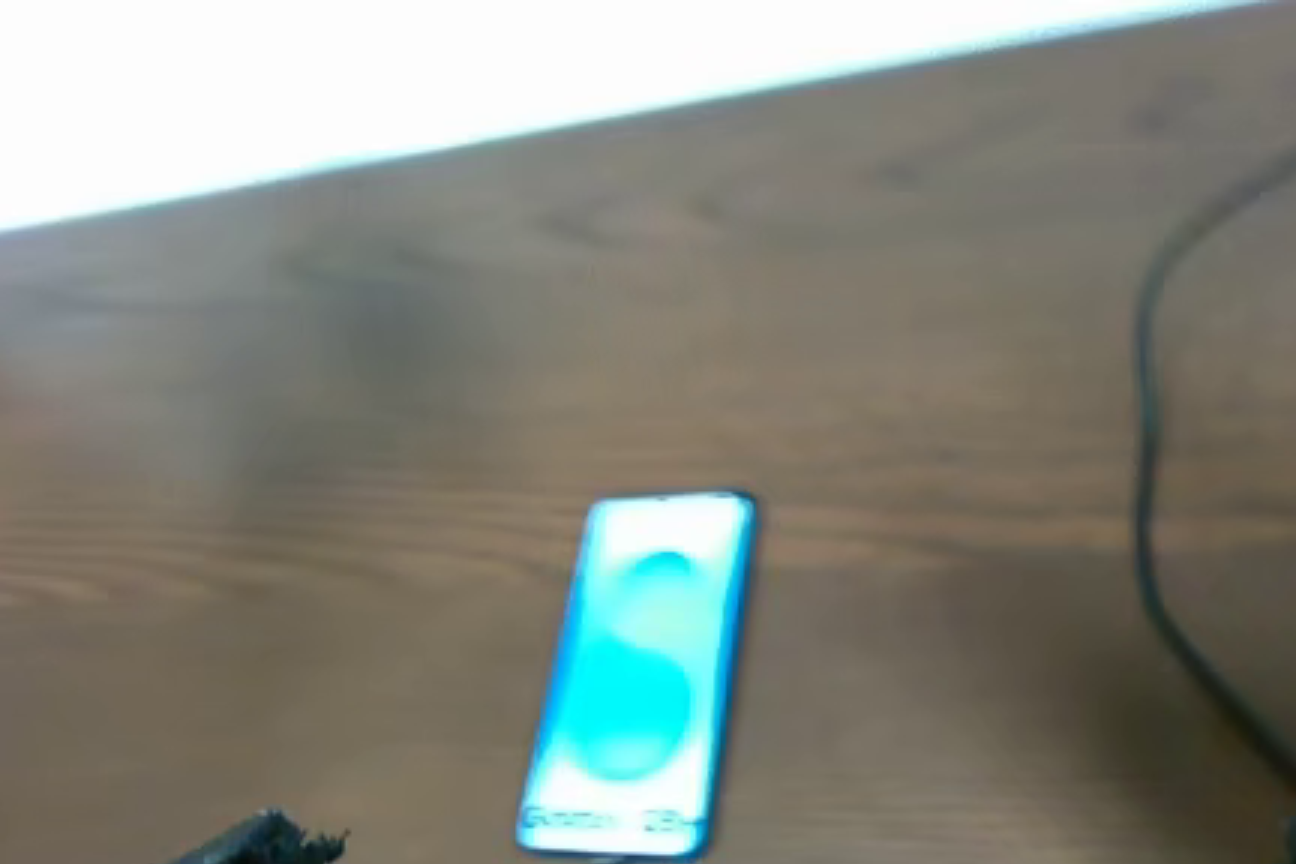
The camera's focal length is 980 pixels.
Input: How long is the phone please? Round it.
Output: Roughly 16 cm
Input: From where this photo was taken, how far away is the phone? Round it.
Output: Roughly 37 cm
